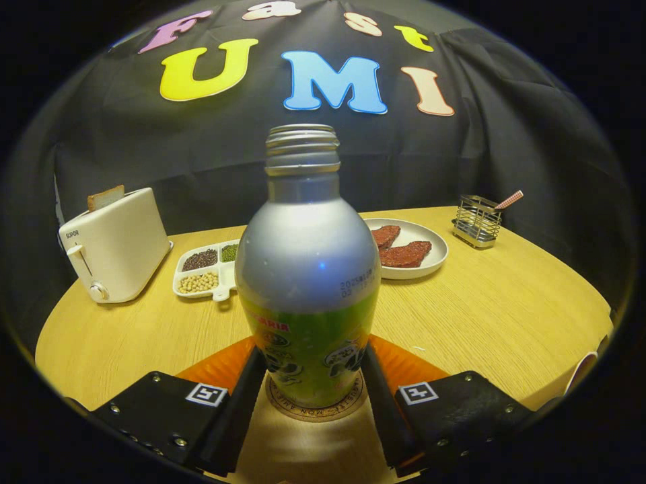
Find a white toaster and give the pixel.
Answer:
[116, 245]

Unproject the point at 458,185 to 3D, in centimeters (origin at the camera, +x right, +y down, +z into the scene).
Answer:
(56.2, -27.5, 76.3)

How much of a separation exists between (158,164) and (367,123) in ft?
2.004

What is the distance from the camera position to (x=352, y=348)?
0.094m

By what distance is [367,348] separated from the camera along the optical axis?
0.387ft

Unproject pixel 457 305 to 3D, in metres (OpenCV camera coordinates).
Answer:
(0.172, 0.090, 0.231)

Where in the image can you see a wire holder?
(477,220)

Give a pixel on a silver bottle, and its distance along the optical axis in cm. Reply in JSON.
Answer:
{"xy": [307, 249], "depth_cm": 7.3}

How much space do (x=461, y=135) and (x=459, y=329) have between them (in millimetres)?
871

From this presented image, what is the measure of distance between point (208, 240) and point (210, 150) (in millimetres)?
271

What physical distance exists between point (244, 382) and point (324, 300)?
6.6 cm

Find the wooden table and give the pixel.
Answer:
[503, 316]

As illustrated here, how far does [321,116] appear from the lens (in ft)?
1.720

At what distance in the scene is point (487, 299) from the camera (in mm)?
230

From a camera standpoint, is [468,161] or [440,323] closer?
[440,323]

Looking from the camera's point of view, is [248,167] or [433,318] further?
[248,167]

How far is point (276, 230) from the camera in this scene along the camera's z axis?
0.076 metres

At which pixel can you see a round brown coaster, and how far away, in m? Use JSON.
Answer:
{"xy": [315, 414], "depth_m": 0.116}

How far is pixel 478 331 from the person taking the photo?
0.185m

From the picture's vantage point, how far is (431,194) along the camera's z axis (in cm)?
74.5

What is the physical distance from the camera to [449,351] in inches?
6.66

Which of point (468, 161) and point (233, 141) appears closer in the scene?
point (233, 141)
